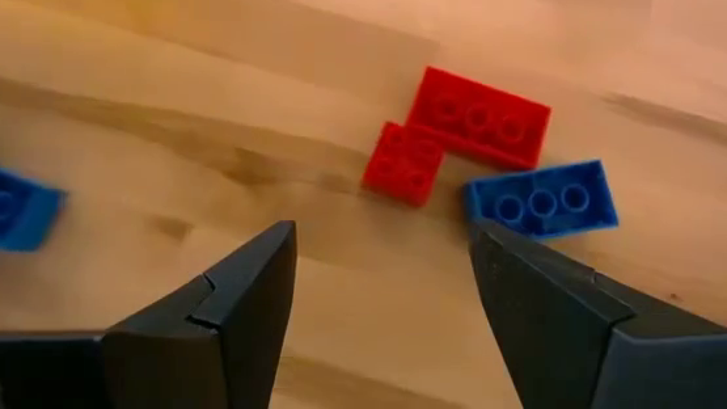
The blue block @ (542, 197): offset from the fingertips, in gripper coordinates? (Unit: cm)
7.9 cm to the right, then 2.7 cm down, then 8.8 cm forward.
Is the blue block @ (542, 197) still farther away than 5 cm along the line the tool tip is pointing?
Yes.
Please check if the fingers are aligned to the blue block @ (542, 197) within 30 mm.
No.
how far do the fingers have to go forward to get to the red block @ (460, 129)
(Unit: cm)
11.3 cm.
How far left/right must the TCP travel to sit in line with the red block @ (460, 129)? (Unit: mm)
43 mm to the right.
